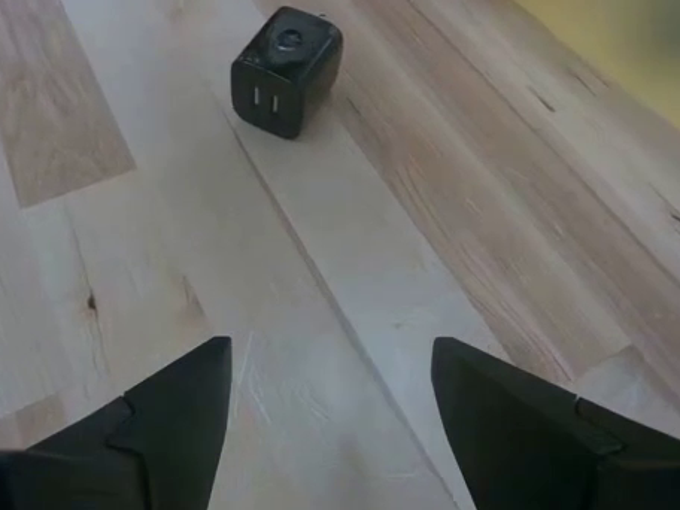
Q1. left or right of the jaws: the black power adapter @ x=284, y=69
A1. left

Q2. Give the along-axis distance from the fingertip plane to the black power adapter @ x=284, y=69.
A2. 99 mm

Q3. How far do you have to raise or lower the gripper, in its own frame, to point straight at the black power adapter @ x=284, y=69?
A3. up by 63 mm

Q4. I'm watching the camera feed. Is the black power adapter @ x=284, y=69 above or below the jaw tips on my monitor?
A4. above

